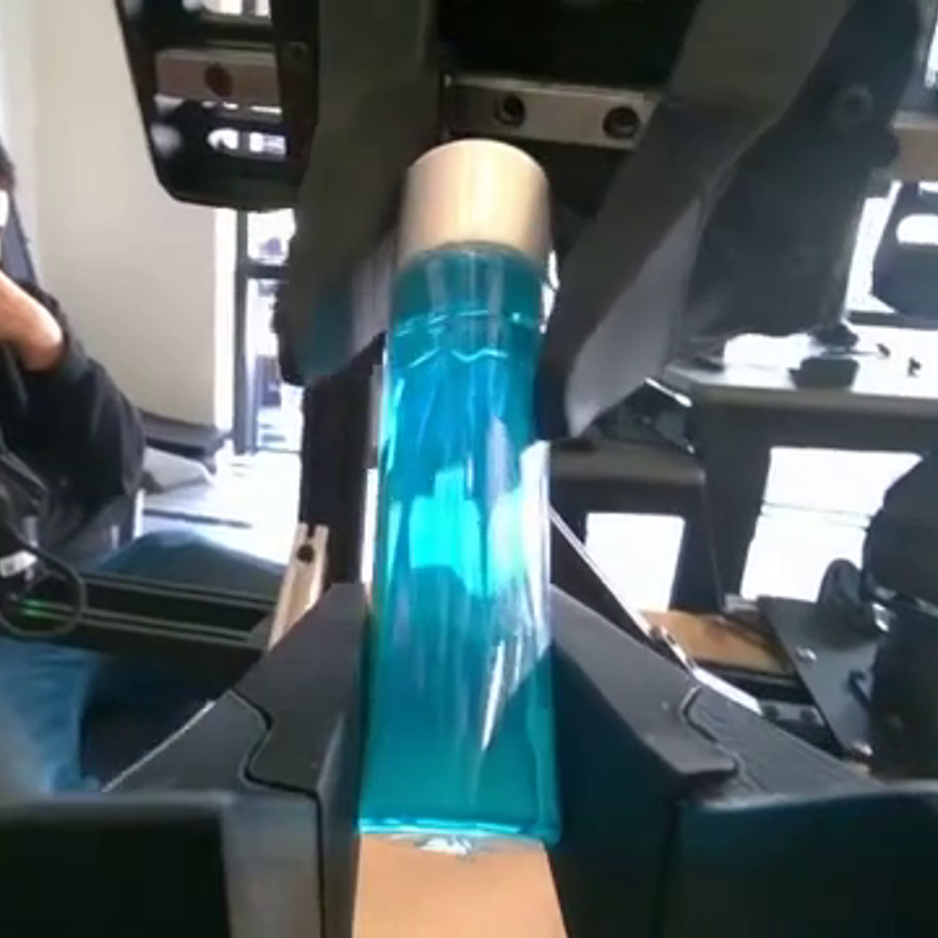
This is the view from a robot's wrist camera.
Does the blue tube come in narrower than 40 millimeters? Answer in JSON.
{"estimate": true}
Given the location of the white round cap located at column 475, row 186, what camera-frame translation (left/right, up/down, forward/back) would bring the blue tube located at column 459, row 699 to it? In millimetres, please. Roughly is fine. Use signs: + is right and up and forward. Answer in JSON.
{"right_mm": 5, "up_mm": 58, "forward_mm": 29}
